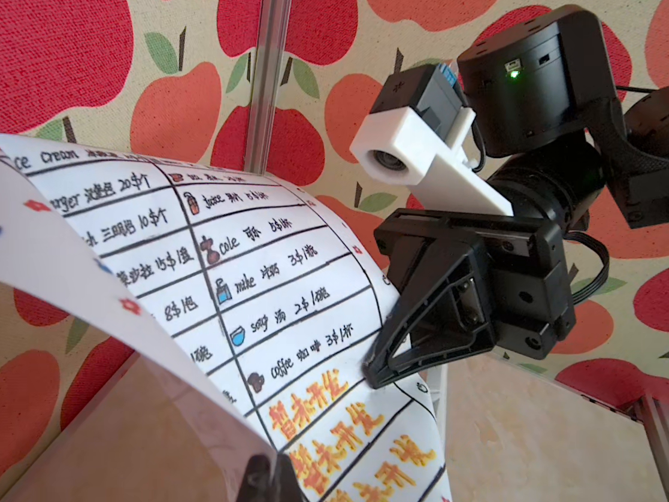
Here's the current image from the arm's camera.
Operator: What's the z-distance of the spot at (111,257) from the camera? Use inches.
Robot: 4.7 inches
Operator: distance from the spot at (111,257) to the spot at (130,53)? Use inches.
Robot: 13.6 inches
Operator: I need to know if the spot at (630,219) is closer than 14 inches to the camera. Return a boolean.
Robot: true
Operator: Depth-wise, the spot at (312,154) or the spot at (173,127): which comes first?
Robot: the spot at (173,127)
